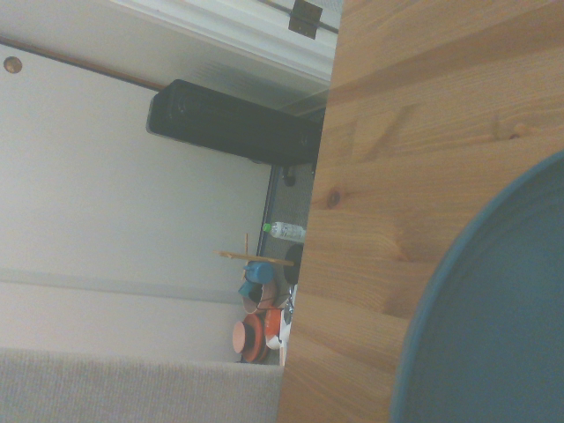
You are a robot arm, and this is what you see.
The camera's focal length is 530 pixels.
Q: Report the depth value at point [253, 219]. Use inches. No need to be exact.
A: Approximately 94 inches.
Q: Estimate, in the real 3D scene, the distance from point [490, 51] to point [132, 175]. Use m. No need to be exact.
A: About 1.88 meters.
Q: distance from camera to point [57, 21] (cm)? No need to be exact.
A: I'd say 168 centimeters.
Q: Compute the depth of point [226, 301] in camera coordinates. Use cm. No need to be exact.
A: Around 233 centimeters.
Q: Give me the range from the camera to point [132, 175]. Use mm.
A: Approximately 2140 millimeters.
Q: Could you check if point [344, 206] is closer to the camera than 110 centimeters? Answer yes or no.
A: Yes
